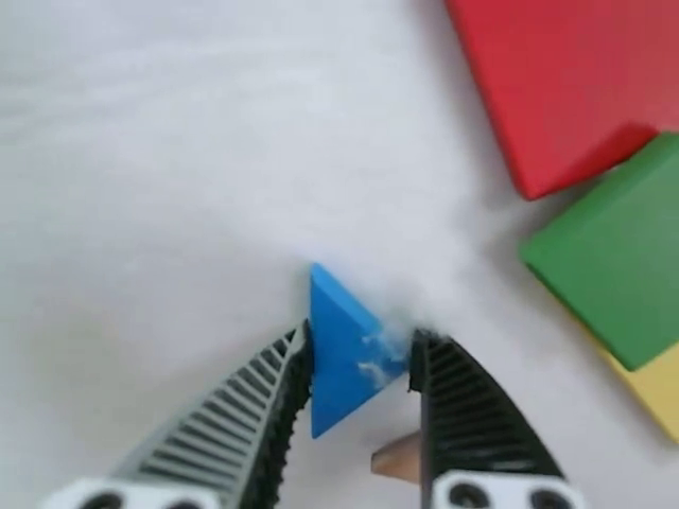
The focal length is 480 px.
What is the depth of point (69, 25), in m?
0.092
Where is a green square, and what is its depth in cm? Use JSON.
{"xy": [615, 266], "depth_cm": 9.4}
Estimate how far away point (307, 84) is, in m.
0.092
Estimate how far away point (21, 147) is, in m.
0.101
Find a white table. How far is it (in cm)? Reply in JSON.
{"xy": [160, 158], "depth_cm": 10.1}
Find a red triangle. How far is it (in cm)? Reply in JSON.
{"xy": [574, 85], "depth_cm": 9.1}
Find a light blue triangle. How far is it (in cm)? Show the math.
Pixel: (342, 365)
Edges: (314, 350), (409, 349)
Apparent span = √((409 − 314)² + (350 − 349)²) = 95 px
Real span ≈ 2.3 cm
Depth = focal length × real span ÷ apparent span = 480 × 2.3 ÷ 95 = 11.6 cm
